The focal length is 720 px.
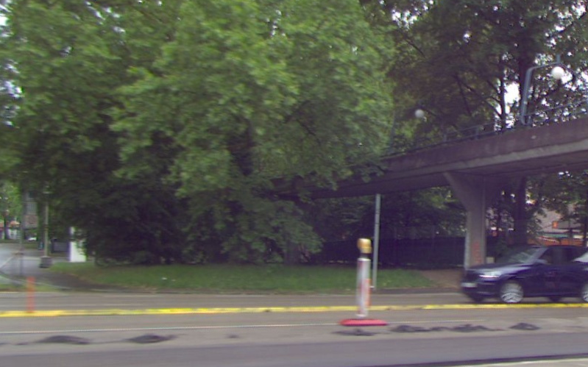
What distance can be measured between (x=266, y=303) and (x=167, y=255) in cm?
2644

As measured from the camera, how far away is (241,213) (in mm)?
32342

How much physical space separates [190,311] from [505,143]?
15.1 m

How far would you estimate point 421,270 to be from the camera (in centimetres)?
3227

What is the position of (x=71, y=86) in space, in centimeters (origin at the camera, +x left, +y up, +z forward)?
(903, 379, 3375)

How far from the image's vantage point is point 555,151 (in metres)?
24.4

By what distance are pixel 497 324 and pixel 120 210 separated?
3018 cm

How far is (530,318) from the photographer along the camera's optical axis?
14556 mm

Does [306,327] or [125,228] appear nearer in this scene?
[306,327]

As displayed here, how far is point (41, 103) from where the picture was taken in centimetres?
3081

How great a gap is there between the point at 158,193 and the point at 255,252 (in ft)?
24.7

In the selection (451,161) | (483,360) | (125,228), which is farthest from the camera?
(125,228)

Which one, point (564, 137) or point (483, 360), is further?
point (564, 137)

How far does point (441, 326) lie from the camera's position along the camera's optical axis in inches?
509

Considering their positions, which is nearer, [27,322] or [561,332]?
[561,332]

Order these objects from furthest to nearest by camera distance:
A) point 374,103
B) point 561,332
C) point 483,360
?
point 374,103
point 561,332
point 483,360

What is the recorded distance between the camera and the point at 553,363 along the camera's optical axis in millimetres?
9320

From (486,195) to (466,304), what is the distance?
14857mm

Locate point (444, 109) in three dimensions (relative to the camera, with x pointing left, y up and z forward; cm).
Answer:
(-841, 404, 4053)

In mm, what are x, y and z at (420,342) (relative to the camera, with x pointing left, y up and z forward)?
(-1902, -2321, 10792)

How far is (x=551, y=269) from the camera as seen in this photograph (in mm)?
20140

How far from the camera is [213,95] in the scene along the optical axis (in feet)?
81.0

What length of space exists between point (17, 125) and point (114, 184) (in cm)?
778
